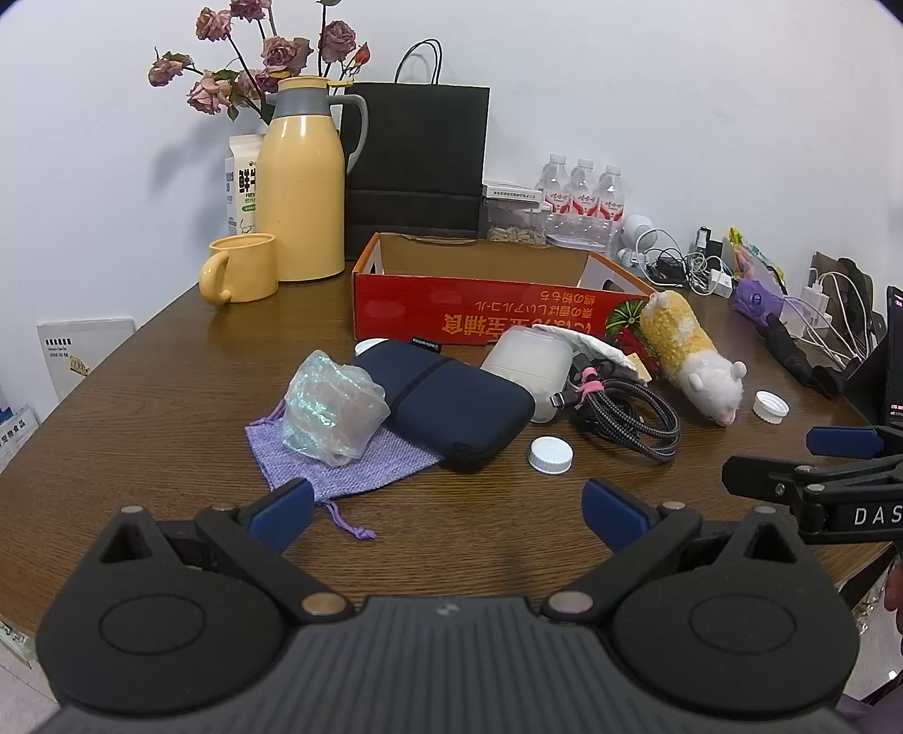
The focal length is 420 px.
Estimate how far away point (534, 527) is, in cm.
22.4
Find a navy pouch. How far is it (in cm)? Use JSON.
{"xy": [452, 401], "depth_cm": 26.7}
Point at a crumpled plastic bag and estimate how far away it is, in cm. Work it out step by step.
Position in the image: (333, 407)
Edge pixels: (313, 459), (353, 366)
Span in pixels = sqrt((353 - 313)^2 + (459 - 366)^2) = 101 px
Actual span: about 6.1 cm
Depth = focal length * actual span / span in pixels = 420 * 6.1 / 101 = 25.4 cm
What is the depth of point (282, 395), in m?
0.324
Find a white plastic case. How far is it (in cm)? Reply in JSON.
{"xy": [530, 362], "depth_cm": 31.5}
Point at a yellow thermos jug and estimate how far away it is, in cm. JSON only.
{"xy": [308, 181], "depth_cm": 52.5}
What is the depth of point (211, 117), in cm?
65.2
